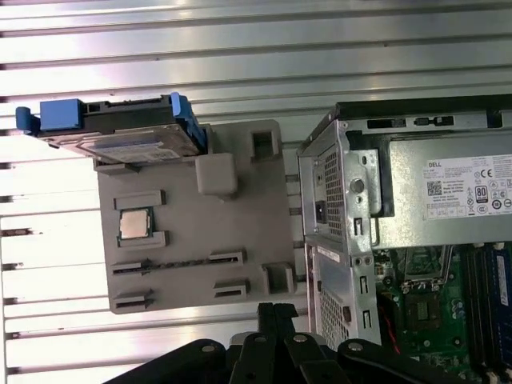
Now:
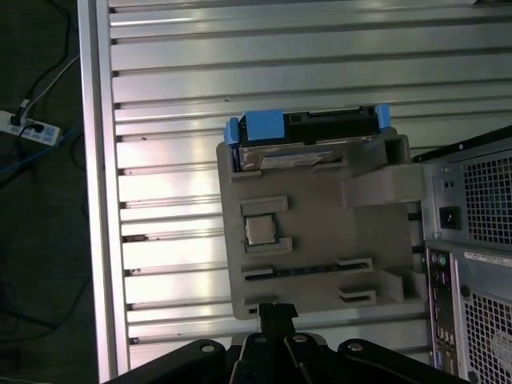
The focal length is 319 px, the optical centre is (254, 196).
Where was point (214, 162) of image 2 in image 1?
hidden
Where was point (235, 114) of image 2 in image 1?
hidden
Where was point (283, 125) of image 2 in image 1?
[77, 114]
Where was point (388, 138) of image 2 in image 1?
[258, 130]
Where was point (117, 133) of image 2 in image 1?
[1, 127]
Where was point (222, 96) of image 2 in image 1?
[106, 90]
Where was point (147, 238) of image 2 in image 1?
[30, 232]
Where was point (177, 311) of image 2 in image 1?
[58, 305]
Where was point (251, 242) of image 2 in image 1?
[124, 236]
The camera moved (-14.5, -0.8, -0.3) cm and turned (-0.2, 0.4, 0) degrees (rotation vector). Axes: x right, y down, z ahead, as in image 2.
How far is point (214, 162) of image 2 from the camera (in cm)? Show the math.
Match in image 1: hidden, so can't triangulate
Depth by eye ≈ 37.9 cm
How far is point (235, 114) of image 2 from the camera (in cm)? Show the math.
Match in image 1: hidden, so can't triangulate
Depth by eye ≈ 38.2 cm
